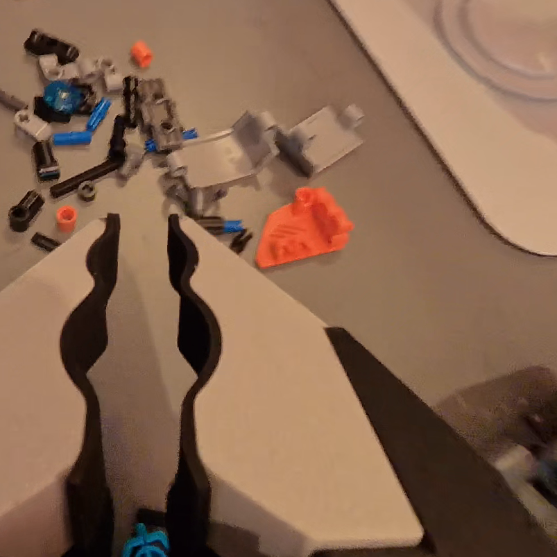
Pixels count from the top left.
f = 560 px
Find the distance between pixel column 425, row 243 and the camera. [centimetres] 26.1
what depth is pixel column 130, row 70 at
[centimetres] 24.5
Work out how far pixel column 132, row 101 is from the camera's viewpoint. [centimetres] 23.0
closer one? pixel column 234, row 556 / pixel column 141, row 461 pixel column 234, row 556
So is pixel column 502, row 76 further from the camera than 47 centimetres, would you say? Nope.
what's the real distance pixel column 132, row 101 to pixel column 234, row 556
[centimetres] 20.2
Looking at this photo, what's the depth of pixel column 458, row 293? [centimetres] 25.6
